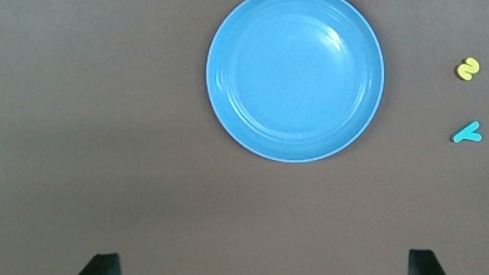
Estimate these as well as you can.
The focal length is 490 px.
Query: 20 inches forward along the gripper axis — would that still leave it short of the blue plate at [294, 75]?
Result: no
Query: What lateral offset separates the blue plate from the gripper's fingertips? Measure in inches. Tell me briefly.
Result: Approximately 0.2 inches to the right.
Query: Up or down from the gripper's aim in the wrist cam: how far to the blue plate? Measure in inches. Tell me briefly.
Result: Moving 1.2 inches up aligns it.
